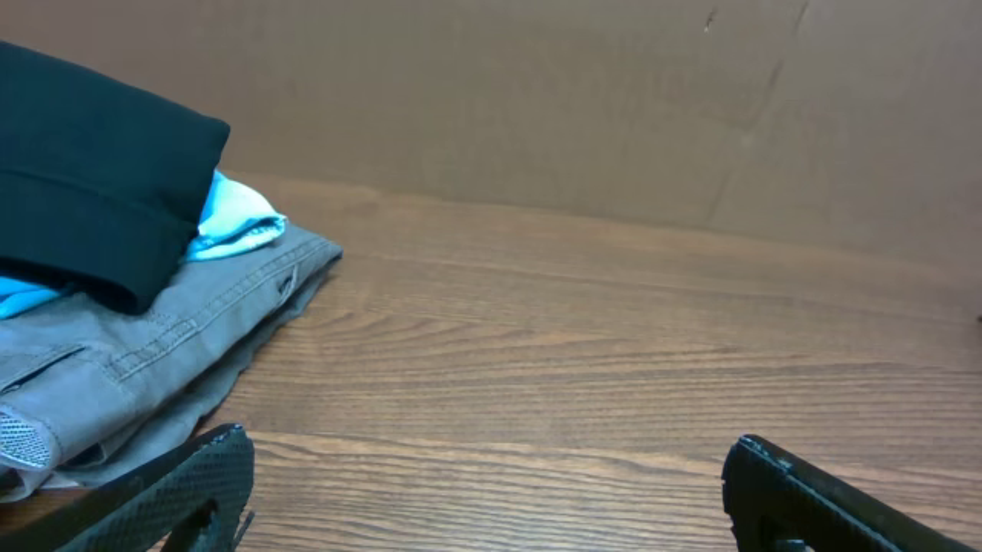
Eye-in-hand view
With the camera held level facing south, which way from centre lies the black fabric at pixel (111, 152), east or west? Answer: east
Which half of the picture (left or right) would you mask so that the part of the grey garment at pixel (97, 365) stays visible? Answer: right
